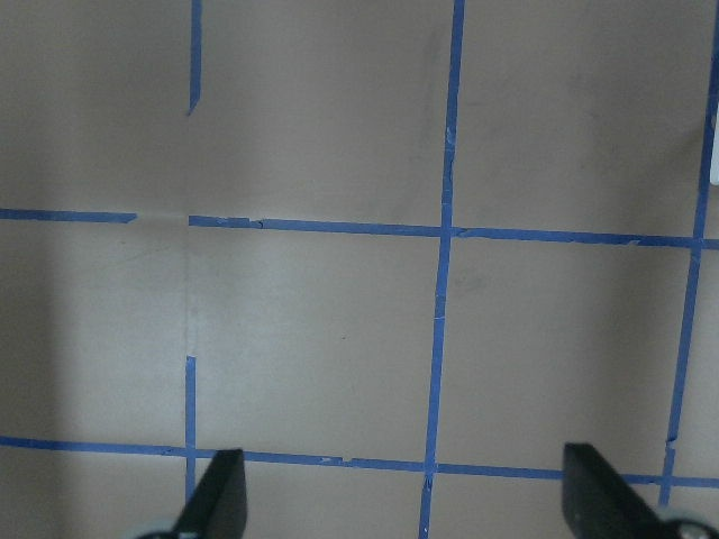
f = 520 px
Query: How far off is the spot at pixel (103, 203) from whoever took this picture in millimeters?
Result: Roughly 512 mm.
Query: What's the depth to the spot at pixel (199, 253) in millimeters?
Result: Roughly 516 mm.
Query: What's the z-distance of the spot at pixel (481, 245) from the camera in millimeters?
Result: Roughly 505 mm.
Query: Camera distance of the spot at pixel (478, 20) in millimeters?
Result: Roughly 476 mm.
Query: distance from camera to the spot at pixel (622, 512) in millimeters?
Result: Roughly 111 mm.
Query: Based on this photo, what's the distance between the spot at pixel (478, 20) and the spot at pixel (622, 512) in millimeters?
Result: Roughly 463 mm.
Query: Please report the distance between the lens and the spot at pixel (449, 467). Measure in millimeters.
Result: Roughly 538 mm.
